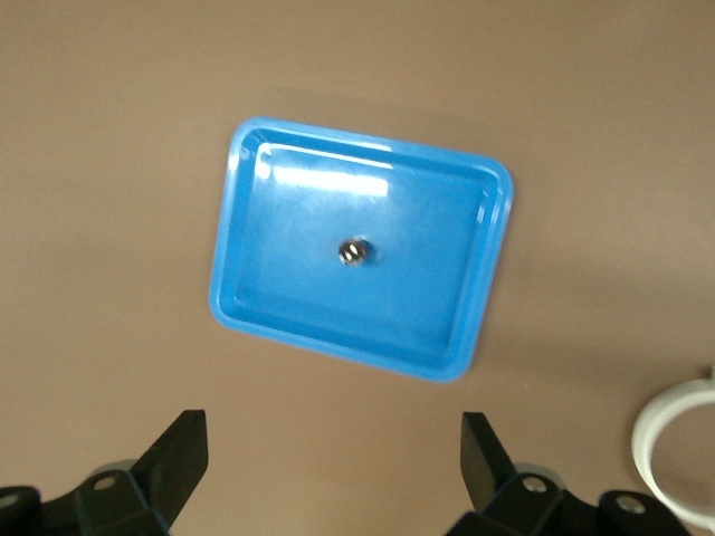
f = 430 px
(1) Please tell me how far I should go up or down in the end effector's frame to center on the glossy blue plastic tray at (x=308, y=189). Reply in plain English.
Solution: The TCP, moving up or down in the gripper's frame to center on the glossy blue plastic tray at (x=308, y=189), needs to go 13.3 cm up.
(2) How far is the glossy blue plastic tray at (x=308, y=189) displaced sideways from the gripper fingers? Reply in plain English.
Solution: With respect to the gripper tips, the lateral displacement of the glossy blue plastic tray at (x=308, y=189) is 5.5 cm to the left.
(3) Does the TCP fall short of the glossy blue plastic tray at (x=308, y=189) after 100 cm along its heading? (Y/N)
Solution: N
